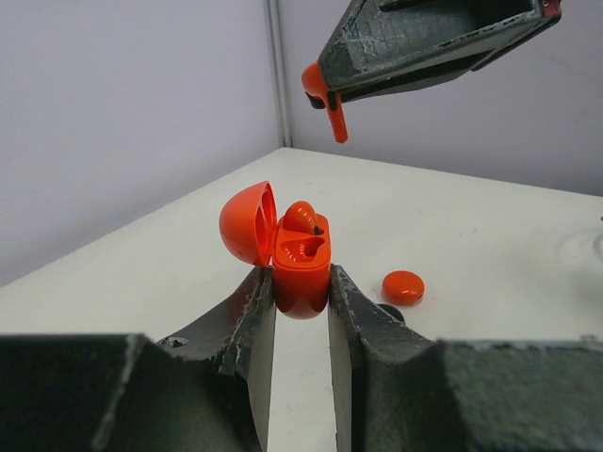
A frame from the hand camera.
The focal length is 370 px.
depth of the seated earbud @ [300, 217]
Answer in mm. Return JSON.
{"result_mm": 144}

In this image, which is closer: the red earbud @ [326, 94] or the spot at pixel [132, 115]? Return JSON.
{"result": "red earbud @ [326, 94]"}

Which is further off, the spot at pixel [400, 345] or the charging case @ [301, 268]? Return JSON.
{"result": "charging case @ [301, 268]"}

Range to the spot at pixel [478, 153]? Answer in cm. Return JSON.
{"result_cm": 73.6}

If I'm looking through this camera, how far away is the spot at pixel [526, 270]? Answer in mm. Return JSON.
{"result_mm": 465}

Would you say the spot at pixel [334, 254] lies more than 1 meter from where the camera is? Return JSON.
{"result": false}

